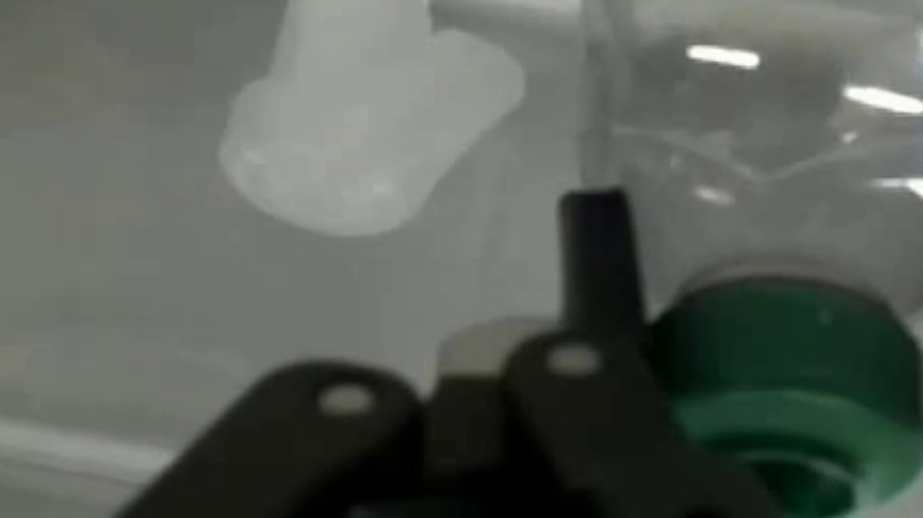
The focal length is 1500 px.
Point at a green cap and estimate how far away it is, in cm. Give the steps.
Location: (780, 353)
Edges: (742, 280), (865, 507)
Span in the image = √((865 - 742)² + (507 - 280)²) = 258 px
Actual span ≈ 2.6 cm
Depth = focal length × actual span / span in the image = 1500 × 2.6 / 258 = 15.1 cm
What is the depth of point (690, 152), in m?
0.166
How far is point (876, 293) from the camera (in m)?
0.159
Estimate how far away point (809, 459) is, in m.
0.150
